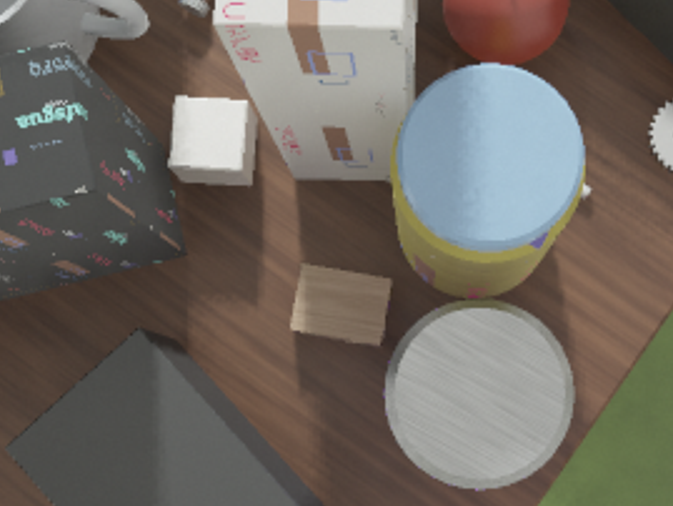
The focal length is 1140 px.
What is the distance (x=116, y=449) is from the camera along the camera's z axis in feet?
1.570

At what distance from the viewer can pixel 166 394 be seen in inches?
18.92

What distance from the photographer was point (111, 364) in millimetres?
484

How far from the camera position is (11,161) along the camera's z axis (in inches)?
16.31
